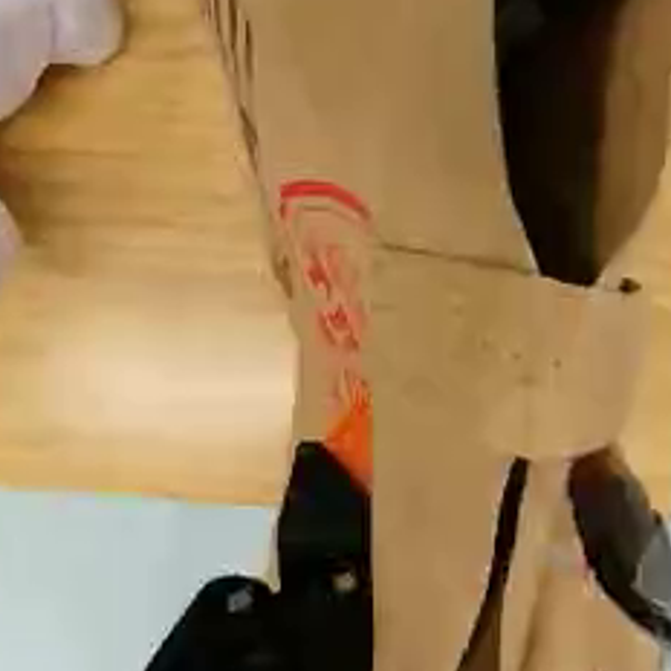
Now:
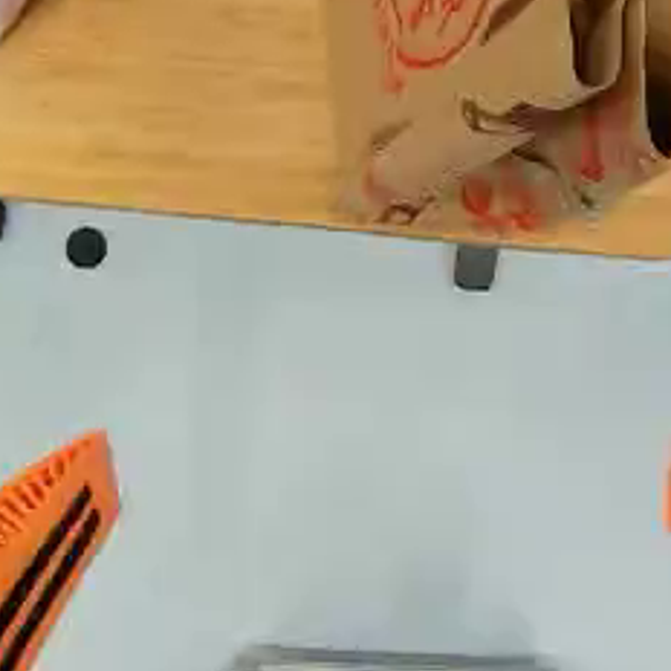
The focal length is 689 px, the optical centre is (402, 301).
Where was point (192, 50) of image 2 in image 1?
[143, 326]
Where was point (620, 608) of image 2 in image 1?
out of view
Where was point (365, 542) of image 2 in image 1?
hidden
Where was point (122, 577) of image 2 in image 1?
[119, 665]
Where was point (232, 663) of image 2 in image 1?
out of view
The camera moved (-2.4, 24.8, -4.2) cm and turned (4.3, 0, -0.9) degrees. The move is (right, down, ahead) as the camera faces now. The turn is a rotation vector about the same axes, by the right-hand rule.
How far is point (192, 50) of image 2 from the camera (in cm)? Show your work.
Match in image 1: (143, 326)
Lens distortion: small
With the camera's turn undone = (143, 326) rotated by (-4.3, 0, 0.9) degrees = (141, 374)
Parallax in y = 374 - 50 = 324 px
Pixels from centre = 374 - 301 = 73 px
Depth = (focal length * move down - pixels from centre * move ahead) / parallax = (689 * 24.8 - 73 * (-4.2)) / 324 = (17087.2 - (-306.6)) / 324 = 17393.8 / 324 = 53.7 cm
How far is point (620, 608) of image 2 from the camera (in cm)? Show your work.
Match in image 1: out of view, so can't triangulate
Depth ≈ 122.6 cm
